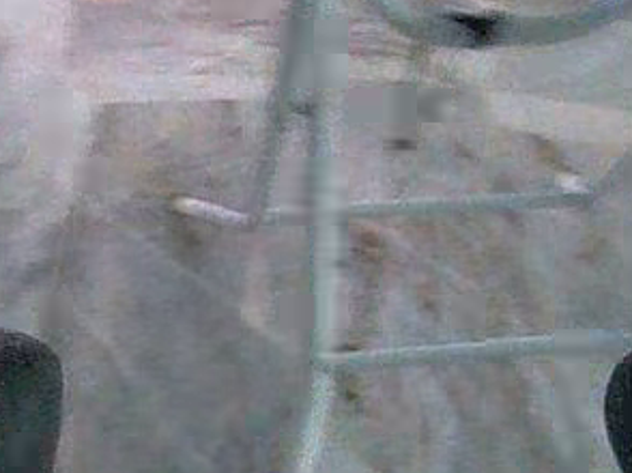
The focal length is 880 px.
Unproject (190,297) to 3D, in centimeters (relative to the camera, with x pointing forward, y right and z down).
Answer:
(106.9, -15.5, 7.7)

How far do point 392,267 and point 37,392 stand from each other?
41.36 inches

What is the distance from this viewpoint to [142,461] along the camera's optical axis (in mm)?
895

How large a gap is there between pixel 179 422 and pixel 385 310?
0.295 metres

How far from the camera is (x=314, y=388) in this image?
32.32 inches

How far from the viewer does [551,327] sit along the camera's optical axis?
107.6cm

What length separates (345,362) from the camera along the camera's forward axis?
0.826 meters

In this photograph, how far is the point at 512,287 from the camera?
112.2 centimetres

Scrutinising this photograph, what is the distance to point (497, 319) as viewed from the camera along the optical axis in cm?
107.8

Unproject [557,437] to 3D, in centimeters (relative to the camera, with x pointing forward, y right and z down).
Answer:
(95.4, 26.7, 22.3)

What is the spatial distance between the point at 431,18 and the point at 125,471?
534 mm

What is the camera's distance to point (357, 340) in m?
1.035

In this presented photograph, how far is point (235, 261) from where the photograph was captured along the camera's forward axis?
1.121m

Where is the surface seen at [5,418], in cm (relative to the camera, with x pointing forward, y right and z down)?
(8.0, -2.9, 1.7)

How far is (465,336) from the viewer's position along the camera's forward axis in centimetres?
105.3

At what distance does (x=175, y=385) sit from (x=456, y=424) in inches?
12.49

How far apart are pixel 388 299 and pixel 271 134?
368 mm

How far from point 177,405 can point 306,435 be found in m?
0.195
